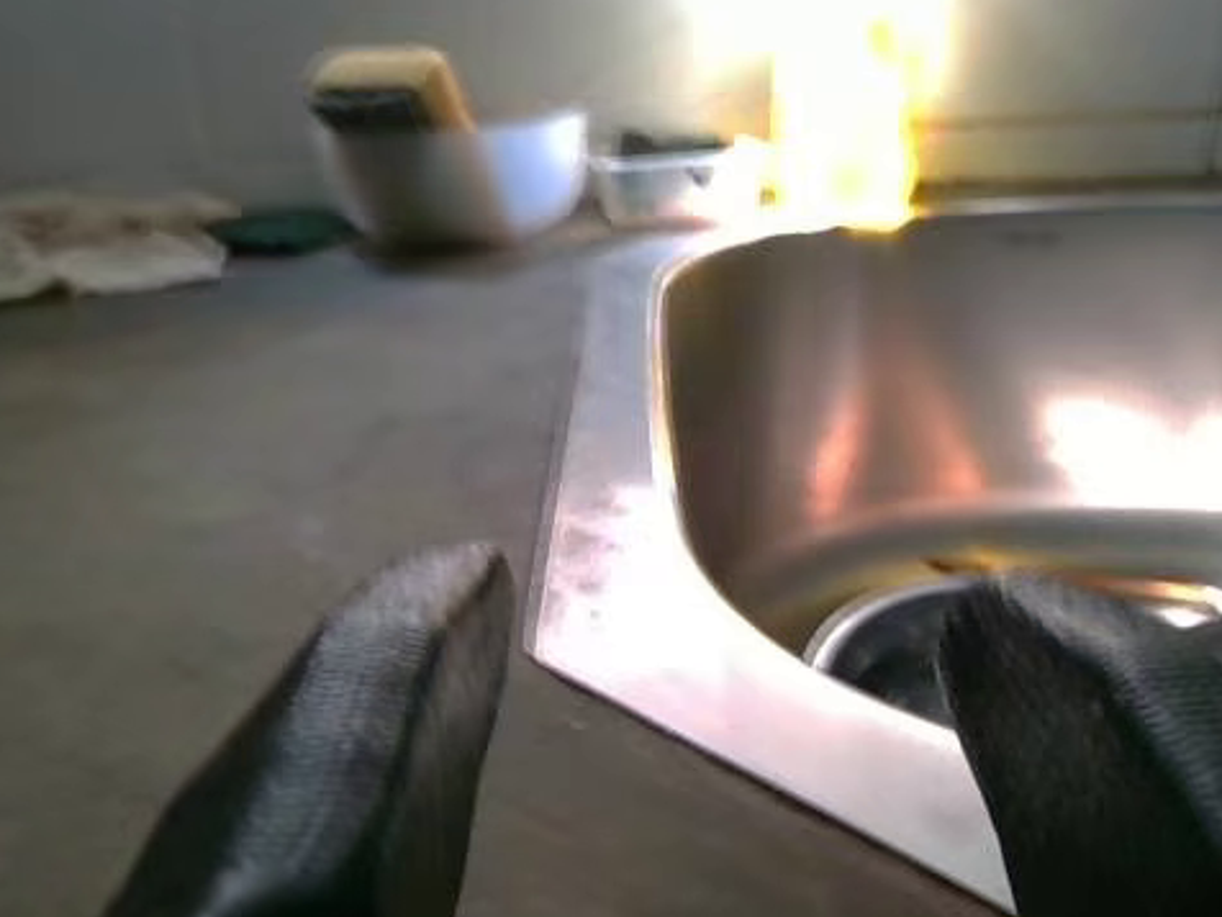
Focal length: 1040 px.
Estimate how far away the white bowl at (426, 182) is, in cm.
51.8
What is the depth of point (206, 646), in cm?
19.2
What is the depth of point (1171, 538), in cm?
59.5
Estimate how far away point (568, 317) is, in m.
0.396
